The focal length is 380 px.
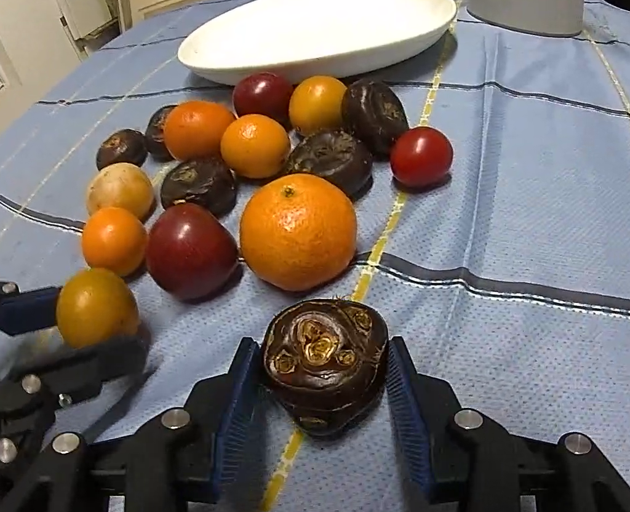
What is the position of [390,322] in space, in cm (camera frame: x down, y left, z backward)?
(2.5, -2.9, -13.9)

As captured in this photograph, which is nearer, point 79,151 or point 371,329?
point 371,329

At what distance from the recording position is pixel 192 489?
0.06 metres

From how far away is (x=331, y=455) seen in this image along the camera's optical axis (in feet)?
0.37

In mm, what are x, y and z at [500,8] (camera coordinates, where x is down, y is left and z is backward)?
(-254, -189, -293)

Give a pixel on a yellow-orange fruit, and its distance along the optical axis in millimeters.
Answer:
(97,307), 132 millimeters

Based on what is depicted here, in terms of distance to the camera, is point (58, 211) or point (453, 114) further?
point (58, 211)

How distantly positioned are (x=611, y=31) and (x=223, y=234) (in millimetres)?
474

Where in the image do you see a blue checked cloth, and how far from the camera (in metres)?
[537,233], 0.150 metres

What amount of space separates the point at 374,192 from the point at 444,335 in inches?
3.29

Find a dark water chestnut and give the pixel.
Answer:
[325, 365]

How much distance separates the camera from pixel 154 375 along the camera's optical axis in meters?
0.14

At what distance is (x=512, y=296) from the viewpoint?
5.29 inches

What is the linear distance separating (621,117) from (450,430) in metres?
0.26

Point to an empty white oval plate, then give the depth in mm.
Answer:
(318, 30), 339 mm

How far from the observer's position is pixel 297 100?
0.679 feet

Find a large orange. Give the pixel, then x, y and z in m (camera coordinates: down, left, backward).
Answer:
[298, 231], at (-0.009, 0.006, -0.133)

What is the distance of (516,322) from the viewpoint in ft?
0.42

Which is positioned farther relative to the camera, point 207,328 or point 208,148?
point 208,148

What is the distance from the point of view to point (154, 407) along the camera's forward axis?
0.13 metres

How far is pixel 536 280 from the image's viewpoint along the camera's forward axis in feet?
0.45

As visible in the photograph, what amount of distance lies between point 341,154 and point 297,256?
66 mm
